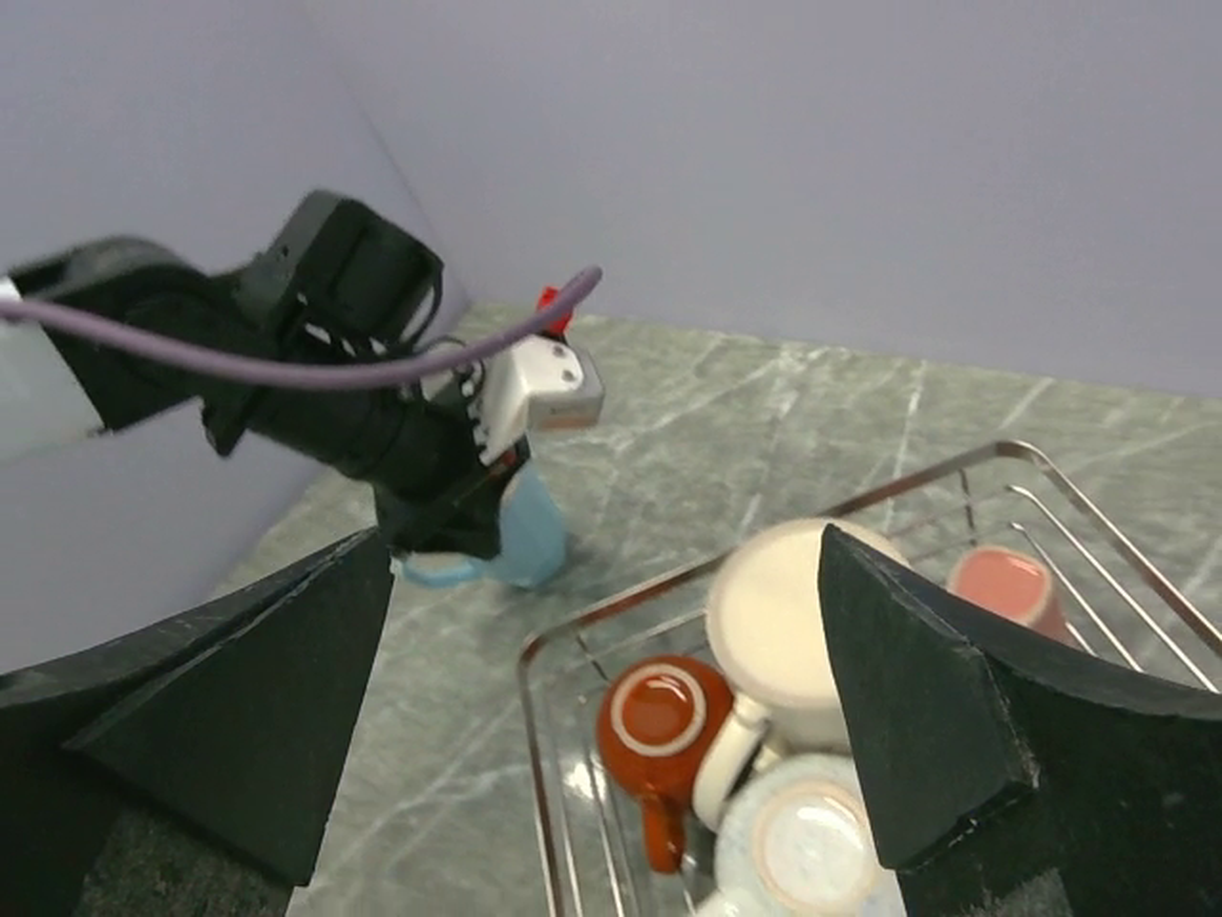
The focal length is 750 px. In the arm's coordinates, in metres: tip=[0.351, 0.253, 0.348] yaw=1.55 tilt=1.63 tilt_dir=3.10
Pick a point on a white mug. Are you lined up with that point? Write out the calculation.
White mug: at (812, 841)
Where the gripper would land, going straight down: (796, 863)
Offset right in the image: about 0.008 m
Offset up in the image: about 0.007 m
Image right, in the arm's axes = (cos(yaw), sin(yaw)) = (cos(1.55), sin(1.55)) = (0.021, 1.000)
Image up, in the arm's axes = (-sin(yaw), cos(yaw)) = (-1.000, 0.021)
Move = offset right * image right + offset up * image up = 0.008 * (0.021, 1.000) + 0.007 * (-1.000, 0.021) = (-0.007, 0.008) m
Goal = tip + move = (0.351, 0.253) + (-0.007, 0.008) = (0.344, 0.261) m
Length of the move = sqrt((-0.007)^2 + 0.008^2) = 0.011 m
Lined up (within 0.02 m)? 0.011 < 0.02, so yes
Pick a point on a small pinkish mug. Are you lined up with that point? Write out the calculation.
Small pinkish mug: at (1009, 585)
Where the gripper would land, going straight down: (796, 863)
Offset right in the image: about 0.116 m
Offset up in the image: about 0.108 m
Image right, in the arm's axes = (cos(yaw), sin(yaw)) = (cos(1.55), sin(1.55)) = (0.021, 1.000)
Image up, in the arm's axes = (-sin(yaw), cos(yaw)) = (-1.000, 0.021)
Move = offset right * image right + offset up * image up = 0.116 * (0.021, 1.000) + 0.108 * (-1.000, 0.021) = (-0.106, 0.118) m
Goal = tip + move = (0.351, 0.253) + (-0.106, 0.118) = (0.245, 0.371) m
Length of the move = sqrt((-0.106)^2 + 0.118^2) = 0.159 m
Lined up (within 0.02 m)? 0.159 >= 0.02, so no
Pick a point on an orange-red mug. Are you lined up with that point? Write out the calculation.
Orange-red mug: at (655, 709)
Where the gripper would land, going straight down: (796, 863)
Offset right in the image: about -0.067 m
Offset up in the image: about 0.089 m
Image right, in the arm's axes = (cos(yaw), sin(yaw)) = (cos(1.55), sin(1.55)) = (0.021, 1.000)
Image up, in the arm's axes = (-sin(yaw), cos(yaw)) = (-1.000, 0.021)
Move = offset right * image right + offset up * image up = -0.067 * (0.021, 1.000) + 0.089 * (-1.000, 0.021) = (-0.090, -0.065) m
Goal = tip + move = (0.351, 0.253) + (-0.090, -0.065) = (0.261, 0.188) m
Length of the move = sqrt((-0.090)^2 + (-0.065)^2) = 0.111 m
Lined up (within 0.02 m)? 0.111 >= 0.02, so no
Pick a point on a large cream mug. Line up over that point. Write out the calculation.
Large cream mug: at (793, 610)
Where the gripper would land, going straight down: (796, 863)
Offset right in the image: about 0.018 m
Offset up in the image: about 0.102 m
Image right, in the arm's axes = (cos(yaw), sin(yaw)) = (cos(1.55), sin(1.55)) = (0.021, 1.000)
Image up, in the arm's axes = (-sin(yaw), cos(yaw)) = (-1.000, 0.021)
Move = offset right * image right + offset up * image up = 0.018 * (0.021, 1.000) + 0.102 * (-1.000, 0.021) = (-0.102, 0.020) m
Goal = tip + move = (0.351, 0.253) + (-0.102, 0.020) = (0.249, 0.273) m
Length of the move = sqrt((-0.102)^2 + 0.020^2) = 0.104 m
Lined up before the move (within 0.02 m)? 0.104 >= 0.02, so no
